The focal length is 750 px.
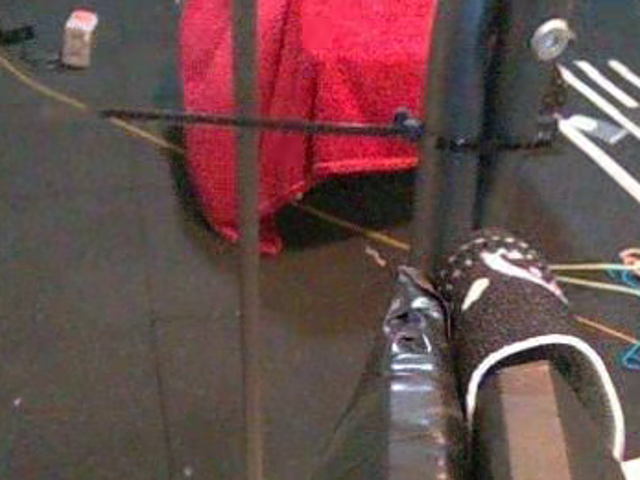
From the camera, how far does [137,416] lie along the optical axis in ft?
3.479

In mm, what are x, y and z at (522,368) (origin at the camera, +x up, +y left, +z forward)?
(-13, -20, 73)

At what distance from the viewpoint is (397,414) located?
2.75 inches

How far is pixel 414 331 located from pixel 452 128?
0.443 feet

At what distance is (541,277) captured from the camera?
9.4cm

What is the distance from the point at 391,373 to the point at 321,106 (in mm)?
1175

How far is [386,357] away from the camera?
80mm

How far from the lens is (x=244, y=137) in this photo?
23.18 inches

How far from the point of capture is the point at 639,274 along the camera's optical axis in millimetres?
1357

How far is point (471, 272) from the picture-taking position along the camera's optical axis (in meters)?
0.095

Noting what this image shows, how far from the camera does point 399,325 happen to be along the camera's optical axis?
3.41 inches

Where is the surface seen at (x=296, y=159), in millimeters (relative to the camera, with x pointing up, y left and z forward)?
(137, 39, 1272)

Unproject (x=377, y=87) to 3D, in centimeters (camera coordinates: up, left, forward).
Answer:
(25.4, -9.6, 123.4)

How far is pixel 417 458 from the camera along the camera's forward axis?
66 millimetres
